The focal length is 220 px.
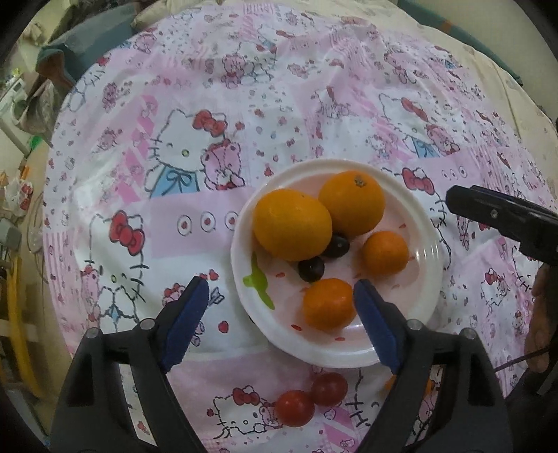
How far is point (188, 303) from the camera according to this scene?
0.088 m

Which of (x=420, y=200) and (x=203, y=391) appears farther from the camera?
(x=420, y=200)

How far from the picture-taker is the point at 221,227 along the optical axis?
0.187m

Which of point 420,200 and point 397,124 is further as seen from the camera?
point 397,124

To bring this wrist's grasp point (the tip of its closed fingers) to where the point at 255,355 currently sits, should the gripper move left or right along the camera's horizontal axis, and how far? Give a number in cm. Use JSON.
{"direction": "left", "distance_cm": 2.0}

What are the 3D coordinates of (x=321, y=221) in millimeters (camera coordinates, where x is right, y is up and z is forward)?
(31, 2, 161)

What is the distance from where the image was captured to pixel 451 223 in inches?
7.87

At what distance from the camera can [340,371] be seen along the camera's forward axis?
0.152 meters

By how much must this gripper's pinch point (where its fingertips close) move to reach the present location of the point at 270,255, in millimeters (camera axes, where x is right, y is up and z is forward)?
(-9, 7, 55)

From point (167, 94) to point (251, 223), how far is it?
0.231 metres

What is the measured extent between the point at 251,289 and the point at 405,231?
0.164 metres

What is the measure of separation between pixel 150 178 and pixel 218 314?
0.494 ft

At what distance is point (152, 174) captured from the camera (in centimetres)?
19.3

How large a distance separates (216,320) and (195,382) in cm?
6.3

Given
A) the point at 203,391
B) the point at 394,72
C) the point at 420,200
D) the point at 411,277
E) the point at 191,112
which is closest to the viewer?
the point at 203,391

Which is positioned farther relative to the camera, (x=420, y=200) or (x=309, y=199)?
(x=420, y=200)

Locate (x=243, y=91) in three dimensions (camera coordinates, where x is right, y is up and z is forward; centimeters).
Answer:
(-5.2, 18.7, 25.9)

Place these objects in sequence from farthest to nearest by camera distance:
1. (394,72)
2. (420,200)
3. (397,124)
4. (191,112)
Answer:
(394,72)
(397,124)
(191,112)
(420,200)

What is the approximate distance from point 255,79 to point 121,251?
11.45 inches

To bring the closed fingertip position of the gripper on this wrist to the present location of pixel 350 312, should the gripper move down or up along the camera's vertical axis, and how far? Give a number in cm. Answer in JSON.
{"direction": "down", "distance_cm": 3.2}

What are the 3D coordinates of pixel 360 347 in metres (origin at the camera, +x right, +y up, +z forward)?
(0.064, -0.100, 0.144)

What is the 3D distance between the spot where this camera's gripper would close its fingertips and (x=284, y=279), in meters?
0.053

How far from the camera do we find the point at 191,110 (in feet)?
0.775

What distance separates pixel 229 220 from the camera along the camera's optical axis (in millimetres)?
191

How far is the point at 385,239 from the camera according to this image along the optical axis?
0.172 meters

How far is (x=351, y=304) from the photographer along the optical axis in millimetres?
146

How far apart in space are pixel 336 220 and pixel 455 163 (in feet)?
0.779
